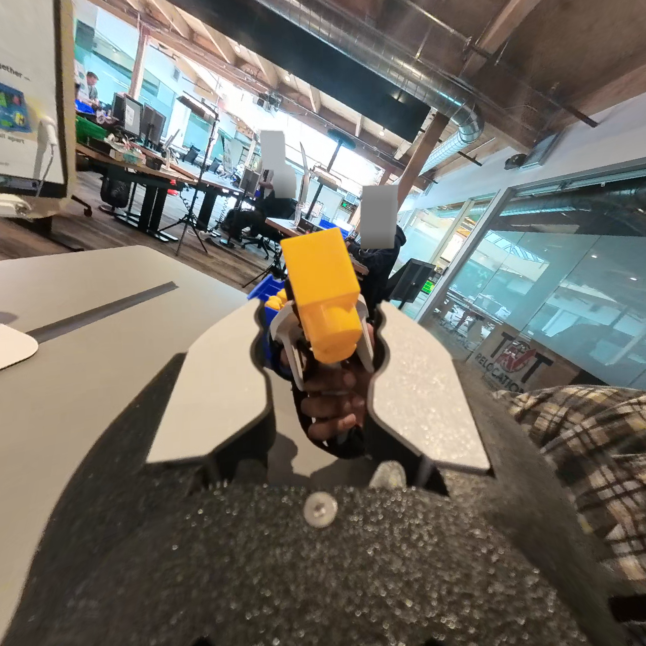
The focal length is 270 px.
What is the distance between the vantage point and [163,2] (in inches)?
187.44

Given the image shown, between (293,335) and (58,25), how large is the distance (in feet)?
1.19

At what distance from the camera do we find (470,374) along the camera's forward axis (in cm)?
8.5

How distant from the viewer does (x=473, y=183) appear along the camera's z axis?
4.82 meters

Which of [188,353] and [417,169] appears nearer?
[188,353]

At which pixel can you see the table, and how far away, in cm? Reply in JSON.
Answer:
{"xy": [105, 367], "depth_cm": 33.6}

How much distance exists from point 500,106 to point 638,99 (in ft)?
4.45

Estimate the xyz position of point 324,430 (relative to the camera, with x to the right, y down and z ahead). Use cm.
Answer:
(0.2, 9.5, 23.9)

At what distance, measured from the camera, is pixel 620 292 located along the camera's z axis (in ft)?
6.51

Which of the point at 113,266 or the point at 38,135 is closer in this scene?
the point at 38,135

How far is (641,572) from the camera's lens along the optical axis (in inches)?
9.77

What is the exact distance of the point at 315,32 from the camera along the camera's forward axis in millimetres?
3026

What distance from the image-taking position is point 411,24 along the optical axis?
9.955 feet

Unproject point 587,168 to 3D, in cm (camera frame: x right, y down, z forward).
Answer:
(245.4, -143.4, 251.3)

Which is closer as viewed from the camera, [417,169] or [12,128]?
[12,128]

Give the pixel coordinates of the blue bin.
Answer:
(265, 288)

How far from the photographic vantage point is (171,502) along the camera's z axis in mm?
53

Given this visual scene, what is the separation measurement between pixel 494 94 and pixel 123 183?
4347 millimetres

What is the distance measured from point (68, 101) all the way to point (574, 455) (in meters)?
0.70
